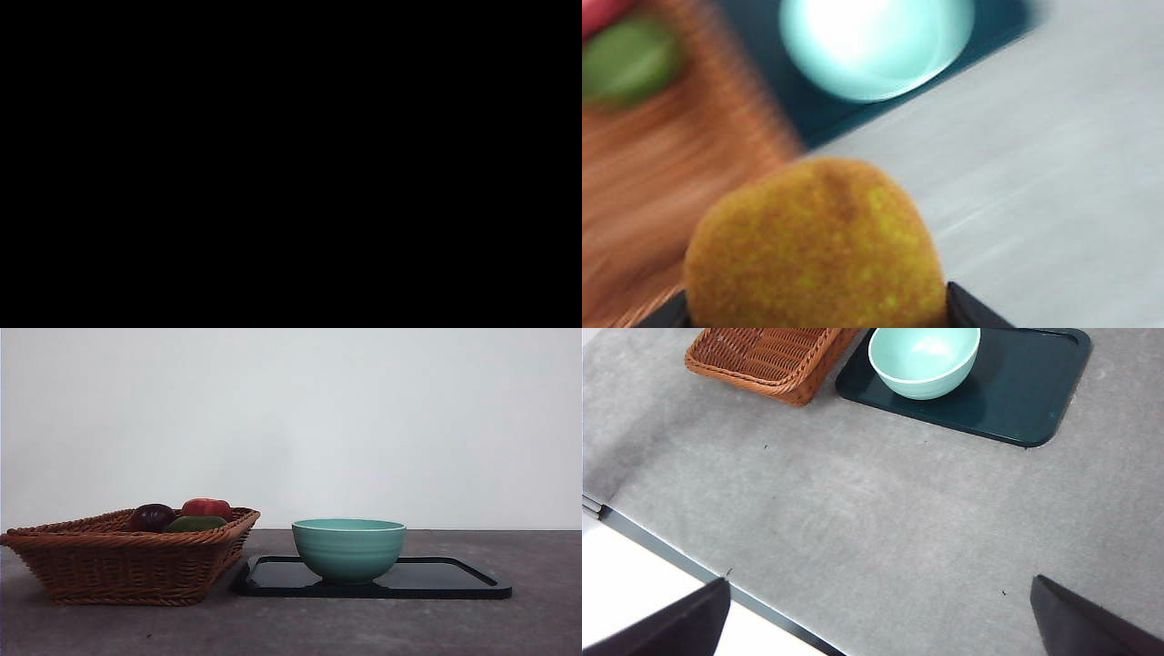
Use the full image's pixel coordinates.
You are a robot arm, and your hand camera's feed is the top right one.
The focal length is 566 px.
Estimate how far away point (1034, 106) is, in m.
0.47
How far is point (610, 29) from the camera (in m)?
0.40
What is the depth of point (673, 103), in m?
0.44
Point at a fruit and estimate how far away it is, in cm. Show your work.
Pixel: (816, 318)
Opposite edges: (693, 324), (945, 305)
Size in pixels = sqrt((945 - 693)**2 + (324 - 305)**2) = 253 px
True size ~ 4.8 cm
Distance from the camera = focal length * true size / size in pixels = 566 * 4.8 / 253 = 10.7 cm
